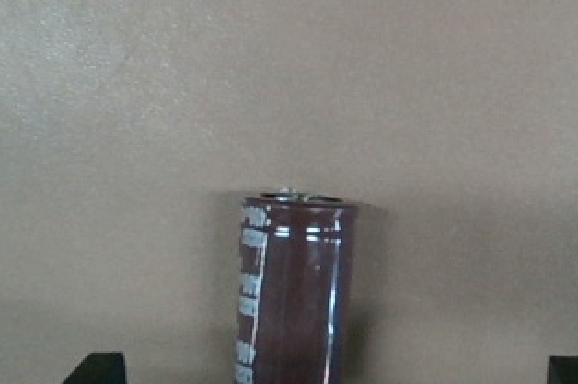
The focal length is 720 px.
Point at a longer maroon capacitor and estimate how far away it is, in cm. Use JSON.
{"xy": [295, 236], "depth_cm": 17.0}
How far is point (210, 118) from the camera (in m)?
0.197
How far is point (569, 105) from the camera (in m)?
0.202
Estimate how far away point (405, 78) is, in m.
0.200
